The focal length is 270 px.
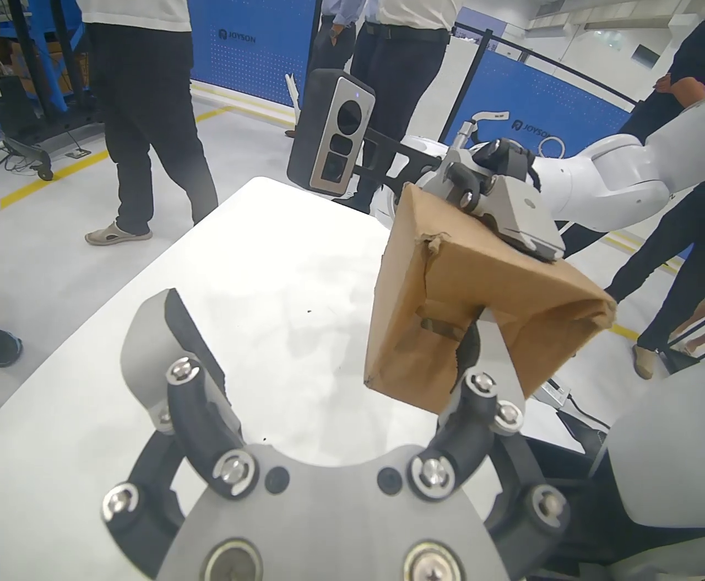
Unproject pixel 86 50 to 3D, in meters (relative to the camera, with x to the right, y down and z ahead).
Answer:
(-2.031, -1.984, 1.838)

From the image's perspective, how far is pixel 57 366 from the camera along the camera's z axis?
279 mm

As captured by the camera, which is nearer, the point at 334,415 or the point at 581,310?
the point at 581,310

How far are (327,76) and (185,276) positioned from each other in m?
0.366

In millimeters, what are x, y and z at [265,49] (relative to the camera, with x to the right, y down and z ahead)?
(-695, -2394, 2434)

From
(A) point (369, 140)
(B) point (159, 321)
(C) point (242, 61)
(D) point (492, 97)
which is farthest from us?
(C) point (242, 61)

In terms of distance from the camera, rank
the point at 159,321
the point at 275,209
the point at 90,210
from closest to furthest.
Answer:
the point at 159,321, the point at 275,209, the point at 90,210

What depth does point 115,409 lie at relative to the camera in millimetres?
270

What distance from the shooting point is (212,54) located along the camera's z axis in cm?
260.3

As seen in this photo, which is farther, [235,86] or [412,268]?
[235,86]

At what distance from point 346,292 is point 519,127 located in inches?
117.53

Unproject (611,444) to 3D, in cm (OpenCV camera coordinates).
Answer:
(43.6, 23.8, 37.8)

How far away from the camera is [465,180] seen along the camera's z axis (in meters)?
0.133

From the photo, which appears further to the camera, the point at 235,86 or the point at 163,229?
the point at 235,86

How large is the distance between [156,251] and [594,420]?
7.103 ft

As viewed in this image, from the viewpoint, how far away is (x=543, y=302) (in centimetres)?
9.2

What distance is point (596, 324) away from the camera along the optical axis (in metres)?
0.086

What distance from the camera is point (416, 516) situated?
5.3 centimetres

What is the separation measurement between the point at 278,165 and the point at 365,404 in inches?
84.71

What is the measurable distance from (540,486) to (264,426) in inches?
11.49

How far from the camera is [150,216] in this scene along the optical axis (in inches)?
47.22

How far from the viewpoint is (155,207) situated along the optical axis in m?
1.416

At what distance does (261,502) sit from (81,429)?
1.067 feet
